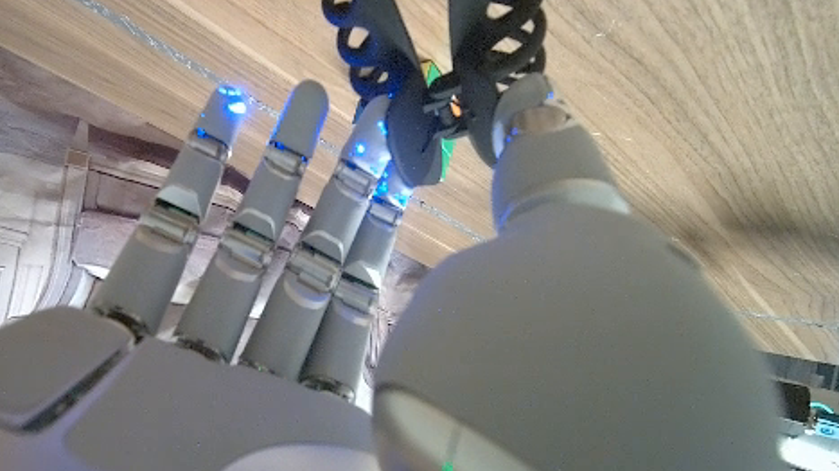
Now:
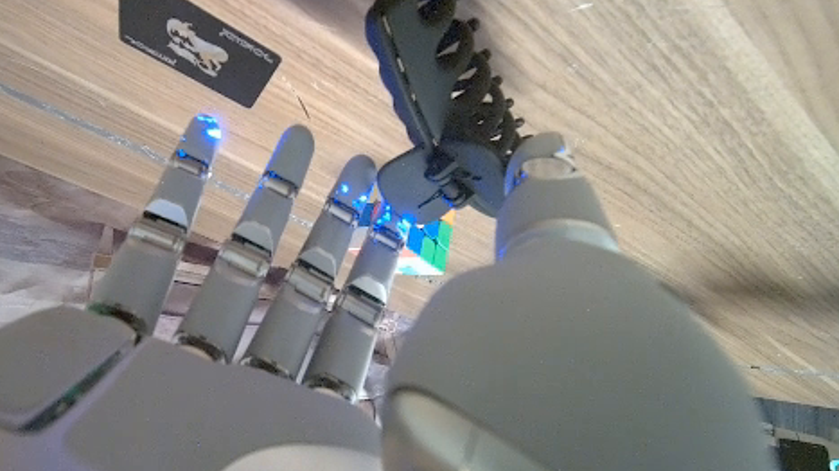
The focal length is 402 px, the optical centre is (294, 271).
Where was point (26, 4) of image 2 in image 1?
out of view
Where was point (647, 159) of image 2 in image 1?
[684, 50]
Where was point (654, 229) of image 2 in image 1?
[666, 145]
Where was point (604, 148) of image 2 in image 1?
[641, 34]
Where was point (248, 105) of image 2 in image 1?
out of view
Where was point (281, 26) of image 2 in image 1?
out of view
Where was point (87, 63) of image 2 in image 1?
out of view
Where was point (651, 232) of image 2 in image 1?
[661, 150]
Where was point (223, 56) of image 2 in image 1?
out of view
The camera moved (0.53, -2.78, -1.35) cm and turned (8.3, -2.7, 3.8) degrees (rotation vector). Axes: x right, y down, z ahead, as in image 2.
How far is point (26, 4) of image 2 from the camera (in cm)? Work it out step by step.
In image 1: out of view, so can't triangulate
Estimated depth ≈ 23.6 cm
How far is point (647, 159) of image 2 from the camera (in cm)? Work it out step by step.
In image 1: (684, 50)
Lens distortion: small, but non-square pixels can throw off triangulation
Estimated depth ≈ 21.1 cm
